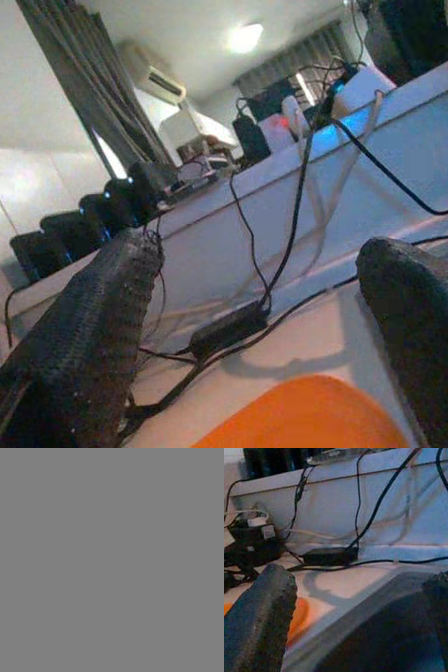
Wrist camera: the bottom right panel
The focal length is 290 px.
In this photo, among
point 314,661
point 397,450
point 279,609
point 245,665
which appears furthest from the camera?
point 397,450

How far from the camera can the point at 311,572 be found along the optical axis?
2.242 feet

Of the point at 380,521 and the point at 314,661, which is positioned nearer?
the point at 314,661

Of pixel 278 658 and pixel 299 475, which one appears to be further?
pixel 299 475

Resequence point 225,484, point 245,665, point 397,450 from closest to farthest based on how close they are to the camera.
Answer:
point 245,665 → point 397,450 → point 225,484

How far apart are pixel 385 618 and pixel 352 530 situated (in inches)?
11.33

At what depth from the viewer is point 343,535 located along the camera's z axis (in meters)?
0.723

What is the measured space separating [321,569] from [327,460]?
247 mm

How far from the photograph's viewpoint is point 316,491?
0.731 meters

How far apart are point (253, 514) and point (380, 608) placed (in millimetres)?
598

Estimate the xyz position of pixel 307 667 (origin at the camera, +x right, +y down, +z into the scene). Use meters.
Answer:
(-0.034, 0.130, 0.345)

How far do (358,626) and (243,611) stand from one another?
36.6 cm

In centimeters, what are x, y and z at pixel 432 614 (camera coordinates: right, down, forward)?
(3.4, 1.9, 9.8)

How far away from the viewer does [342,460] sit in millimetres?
619

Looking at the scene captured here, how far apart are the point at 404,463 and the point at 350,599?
0.269 m

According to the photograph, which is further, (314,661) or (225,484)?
(225,484)

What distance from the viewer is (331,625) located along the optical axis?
0.430 metres

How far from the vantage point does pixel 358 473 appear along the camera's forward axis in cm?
61.3

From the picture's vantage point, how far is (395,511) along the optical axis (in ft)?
1.996

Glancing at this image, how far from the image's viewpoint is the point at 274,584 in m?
0.087

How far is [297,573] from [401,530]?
10.42 inches

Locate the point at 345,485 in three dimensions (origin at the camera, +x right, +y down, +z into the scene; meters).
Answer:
(0.022, -0.172, 0.664)

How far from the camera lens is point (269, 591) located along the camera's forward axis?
0.082 metres
